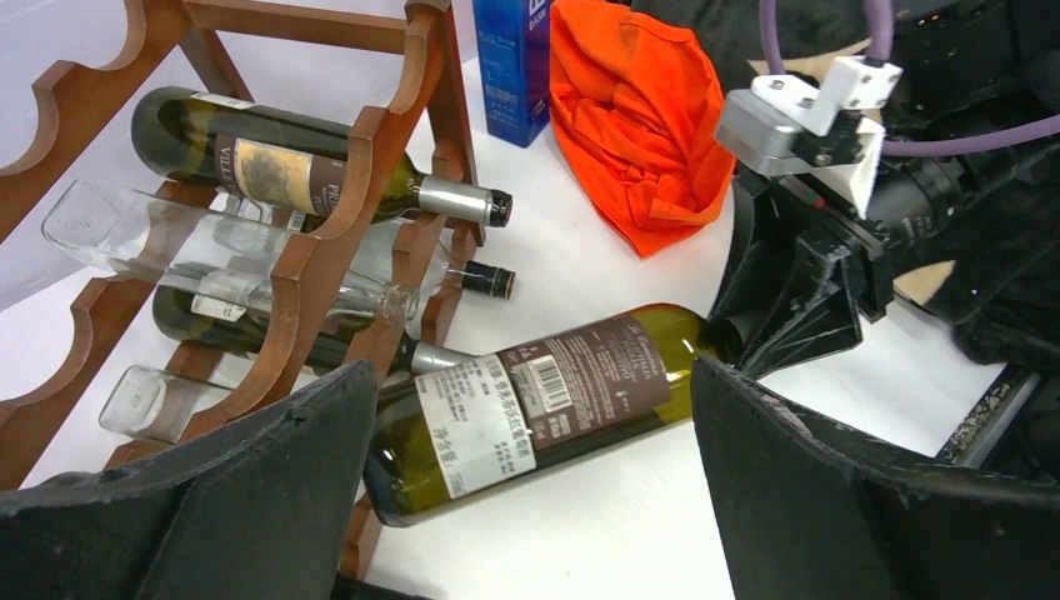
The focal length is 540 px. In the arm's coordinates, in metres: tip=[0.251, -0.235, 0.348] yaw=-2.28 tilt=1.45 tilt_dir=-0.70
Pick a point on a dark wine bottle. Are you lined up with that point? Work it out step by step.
Dark wine bottle: at (233, 330)
Where the gripper would land if lowered straight down: (544, 546)
Gap right in the picture ≈ -0.262 m
Gap up in the picture ≈ 0.159 m
Picture right, in the arm's axes = (cos(yaw), sin(yaw)) = (cos(-2.28), sin(-2.28)) = (-0.651, -0.759)
Picture up, in the arm's axes = (-sin(yaw), cos(yaw)) = (0.759, -0.651)
Move = gap right · picture right + gap up · picture up = -0.262 · (-0.651, -0.759) + 0.159 · (0.759, -0.651) = (0.291, 0.095) m
Goal = tip + move = (0.251, -0.235) + (0.291, 0.095) = (0.542, -0.140) m
Distance to move = √(0.291² + 0.095²) = 0.306 m
Lined up (within 0.02 m)? 0.306 ≥ 0.02, so no
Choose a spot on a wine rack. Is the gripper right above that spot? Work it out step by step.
Wine rack: at (83, 94)
Where the gripper would land if lowered straight down: (544, 546)
Gap right in the picture ≈ -0.287 m
Gap up in the picture ≈ 0.229 m
Picture right, in the arm's axes = (cos(yaw), sin(yaw)) = (cos(-2.28), sin(-2.28)) = (-0.651, -0.759)
Picture up, in the arm's axes = (-sin(yaw), cos(yaw)) = (0.759, -0.651)
Move = gap right · picture right + gap up · picture up = -0.287 · (-0.651, -0.759) + 0.229 · (0.759, -0.651) = (0.361, 0.069) m
Goal = tip + move = (0.251, -0.235) + (0.361, 0.069) = (0.612, -0.166) m
Distance to move = √(0.361² + 0.069²) = 0.368 m
Lined up (within 0.02 m)? 0.368 ≥ 0.02, so no
